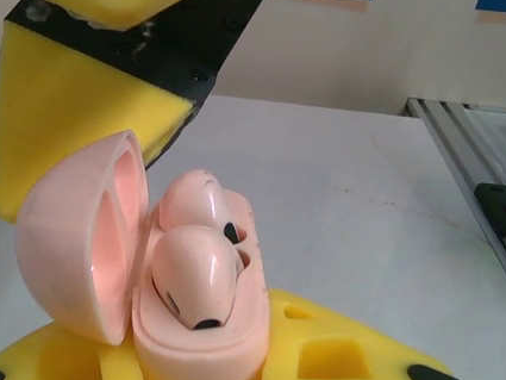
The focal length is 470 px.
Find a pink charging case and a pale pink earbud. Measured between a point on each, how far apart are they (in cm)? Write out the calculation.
Pink charging case: pixel (87, 231), depth ≈ 6.1 cm
Pale pink earbud: pixel (195, 265), depth ≈ 6.5 cm
Gap in the image plane ≈ 1.5 cm
Depth gap = 6.5 - 6.1 = 0.4 cm
Distance = √(gap in the image plane² + depth gap²) = √(1.5² + 0.4²) = 1.6 cm
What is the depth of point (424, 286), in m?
0.34
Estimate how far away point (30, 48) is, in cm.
12.6
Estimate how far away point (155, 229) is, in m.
0.08
